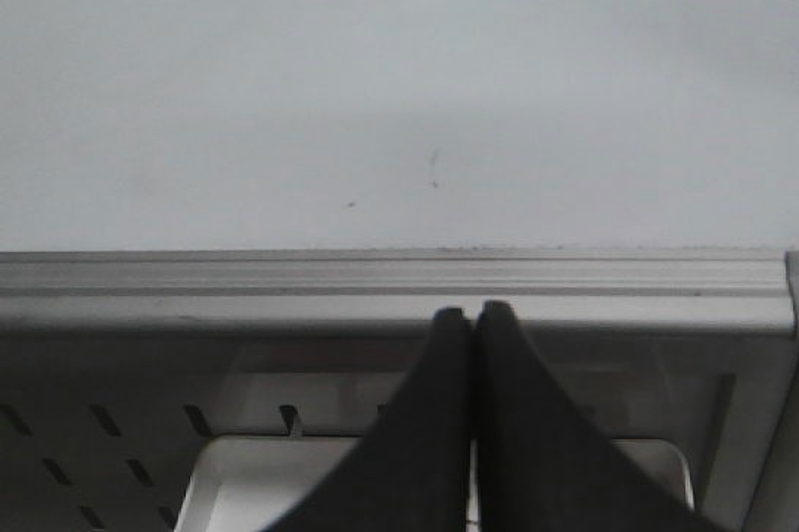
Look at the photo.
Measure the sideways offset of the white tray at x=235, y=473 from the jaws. Left 9.8 cm
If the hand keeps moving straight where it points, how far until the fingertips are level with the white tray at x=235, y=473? 13.9 cm
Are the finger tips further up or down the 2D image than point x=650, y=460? Up
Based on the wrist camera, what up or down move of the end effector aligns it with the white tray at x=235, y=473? Down 15.5 cm
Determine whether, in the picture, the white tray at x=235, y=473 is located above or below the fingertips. Below
